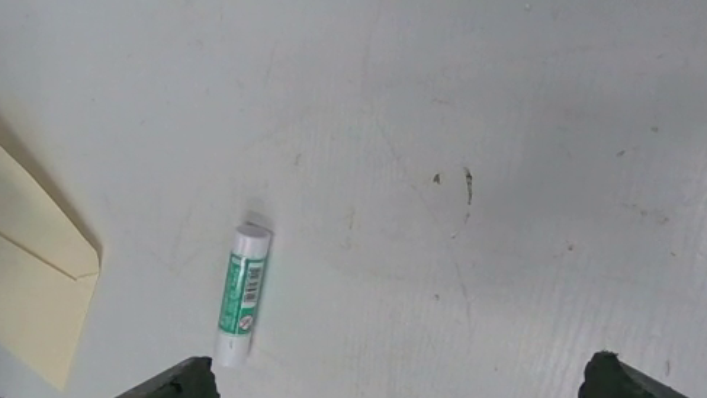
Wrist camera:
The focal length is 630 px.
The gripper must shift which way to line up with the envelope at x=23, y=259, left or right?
For the envelope at x=23, y=259, it's left.
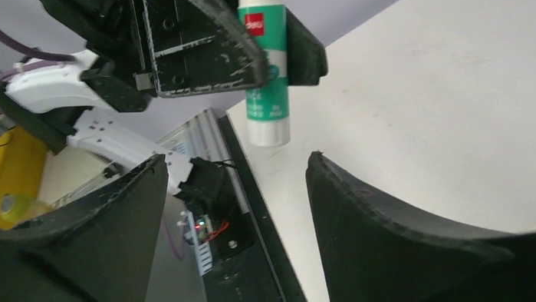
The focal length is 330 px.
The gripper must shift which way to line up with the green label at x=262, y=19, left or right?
For the green label at x=262, y=19, it's right.
